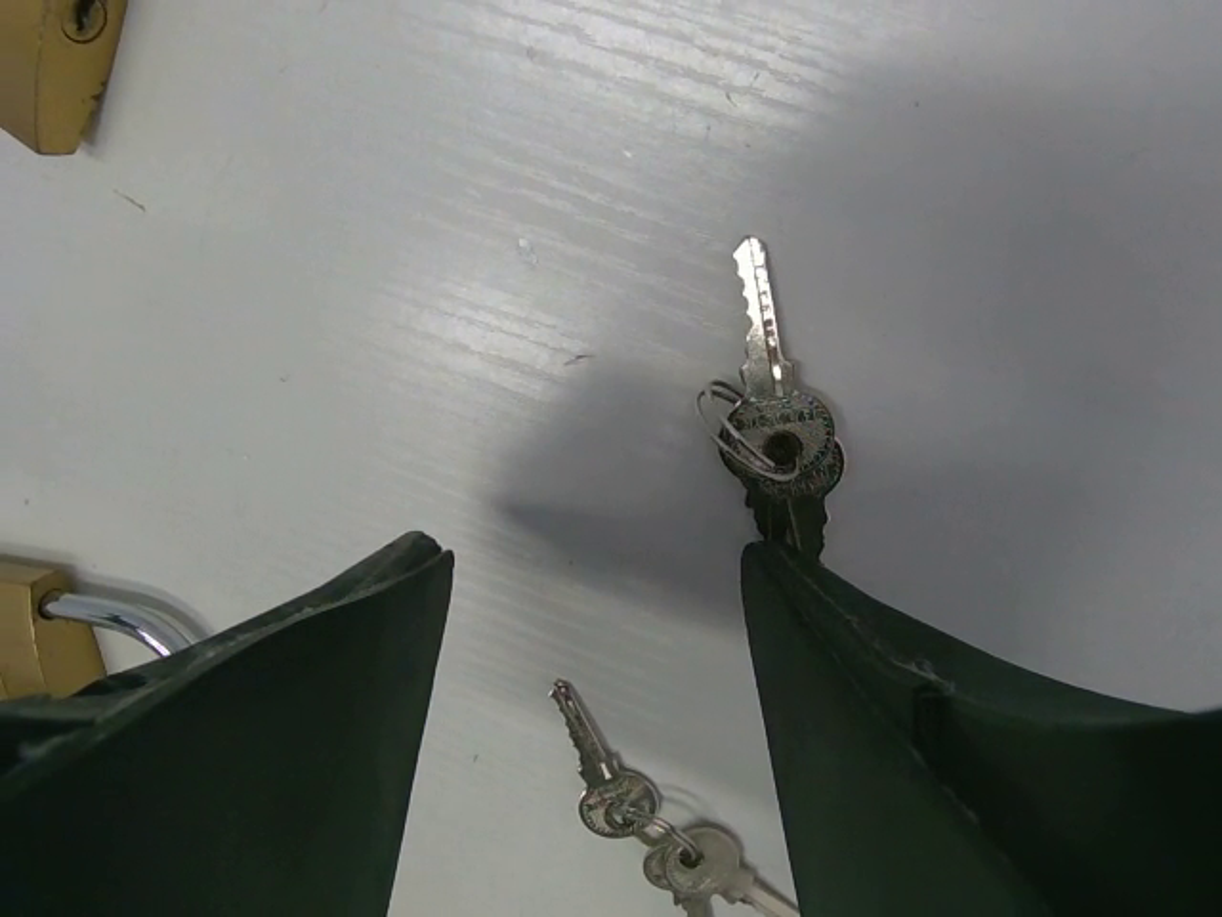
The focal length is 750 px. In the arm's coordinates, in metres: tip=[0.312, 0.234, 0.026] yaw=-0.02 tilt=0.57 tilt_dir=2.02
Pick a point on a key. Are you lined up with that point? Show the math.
Key: pixel (621, 797)
Where the gripper would land: (609, 522)
Offset right in the image ≈ 0.004 m
Offset up in the image ≈ -0.074 m
Image right, in the arm's axes = (cos(yaw), sin(yaw)) = (cos(-0.02), sin(-0.02)) = (1.000, -0.020)
Image up, in the arm's axes = (-sin(yaw), cos(yaw)) = (0.020, 1.000)
Move = offset right × image right + offset up × image up = 0.004 × (1.000, -0.020) + (-0.074) × (0.020, 1.000) = (0.003, -0.074) m
Target = tip + move = (0.312, 0.234) + (0.003, -0.074) = (0.315, 0.160) m
Distance to move = √(0.003² + (-0.074)²) = 0.074 m
Lined up (within 0.02 m)? 0.074 ≥ 0.02, so no
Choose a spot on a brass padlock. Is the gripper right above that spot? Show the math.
Brass padlock: pixel (58, 42)
Where the gripper would land: (609, 522)
Offset right in the image ≈ -0.107 m
Offset up in the image ≈ 0.093 m
Image right, in the arm's axes = (cos(yaw), sin(yaw)) = (cos(-0.02), sin(-0.02)) = (1.000, -0.020)
Image up, in the arm's axes = (-sin(yaw), cos(yaw)) = (0.020, 1.000)
Move = offset right × image right + offset up × image up = -0.107 × (1.000, -0.020) + 0.093 × (0.020, 1.000) = (-0.105, 0.095) m
Target = tip + move = (0.312, 0.234) + (-0.105, 0.095) = (0.207, 0.329) m
Distance to move = √((-0.105)² + 0.095²) = 0.142 m
Lined up (within 0.02 m)? 0.142 ≥ 0.02, so no
